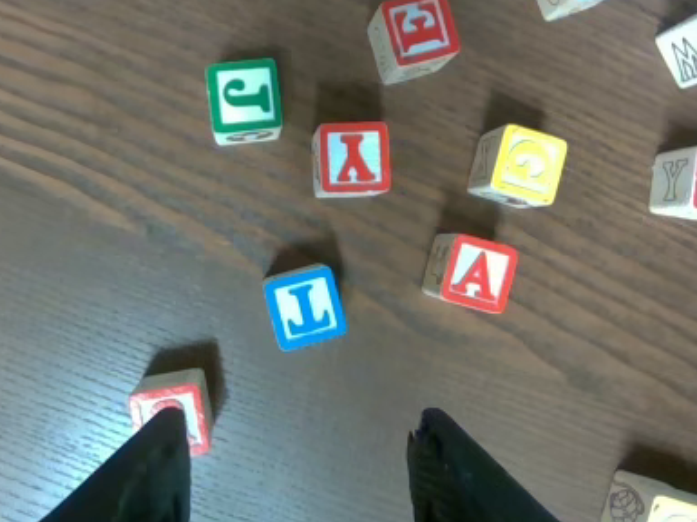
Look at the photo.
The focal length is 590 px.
Wider than 1 centimetre? I mean the yellow block near (531, 154).
Answer: yep
Could a parallel gripper set to 5 centimetres close around the green-lettered block near (241, 80)?
Answer: yep
How far does the turtle drawing near (627, 506) sit from the yellow block near (531, 154)? Use centimeters. Round it. Don't use digits.
Answer: eighteen centimetres
